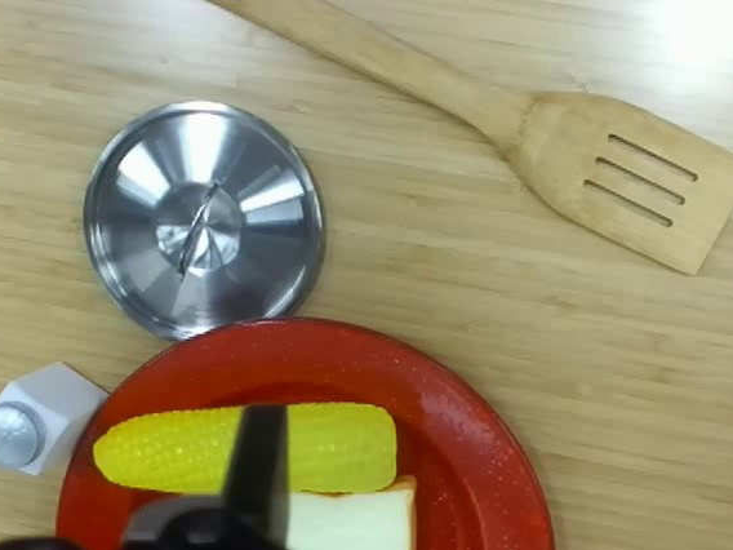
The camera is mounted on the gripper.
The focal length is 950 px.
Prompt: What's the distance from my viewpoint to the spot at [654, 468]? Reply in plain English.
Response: Along the camera's viewing axis, the spot at [654, 468] is 468mm out.

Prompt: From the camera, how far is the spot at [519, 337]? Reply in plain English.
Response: The z-distance from the camera to the spot at [519, 337] is 466mm.

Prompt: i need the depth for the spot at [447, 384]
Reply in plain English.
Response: The distance from the camera to the spot at [447, 384] is 452mm.

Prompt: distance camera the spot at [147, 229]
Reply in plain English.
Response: From the lens, the spot at [147, 229] is about 471mm away.

